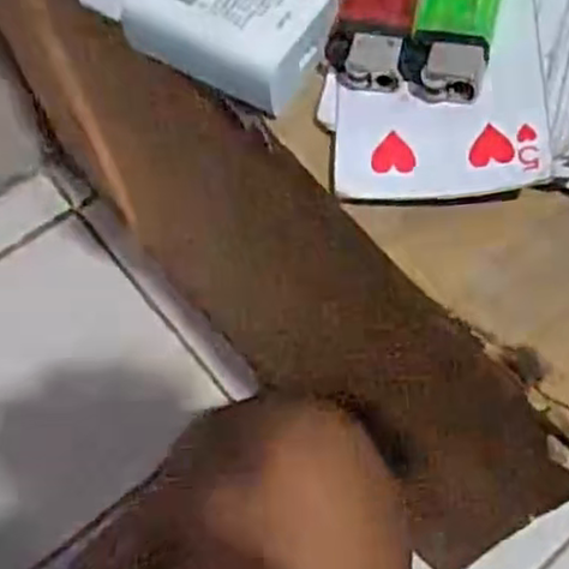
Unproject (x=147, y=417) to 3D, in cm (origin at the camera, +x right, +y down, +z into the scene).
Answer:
(-9.0, 8.7, 56.9)

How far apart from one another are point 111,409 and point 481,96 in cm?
39.4

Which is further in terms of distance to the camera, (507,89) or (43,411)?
(43,411)

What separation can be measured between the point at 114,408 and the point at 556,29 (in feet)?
1.335

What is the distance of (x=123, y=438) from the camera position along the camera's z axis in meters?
0.563

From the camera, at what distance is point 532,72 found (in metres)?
0.242

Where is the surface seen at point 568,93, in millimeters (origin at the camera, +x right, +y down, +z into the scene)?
(85, -57, 239)

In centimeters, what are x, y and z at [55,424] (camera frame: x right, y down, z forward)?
(-14.5, 8.9, 55.9)

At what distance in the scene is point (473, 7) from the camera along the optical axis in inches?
9.87

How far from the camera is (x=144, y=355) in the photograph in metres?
0.579

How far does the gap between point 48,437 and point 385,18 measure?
15.63 inches

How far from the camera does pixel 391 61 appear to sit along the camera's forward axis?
243 mm

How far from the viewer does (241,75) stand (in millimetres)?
240

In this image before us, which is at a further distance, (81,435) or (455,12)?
(81,435)

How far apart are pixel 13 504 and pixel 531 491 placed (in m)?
0.323

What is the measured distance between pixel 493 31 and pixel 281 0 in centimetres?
6.6

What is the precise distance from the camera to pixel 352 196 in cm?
23.6

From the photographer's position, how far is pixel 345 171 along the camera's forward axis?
24.0 cm

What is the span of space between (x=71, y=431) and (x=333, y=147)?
37.2cm

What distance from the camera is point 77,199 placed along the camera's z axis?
647 millimetres
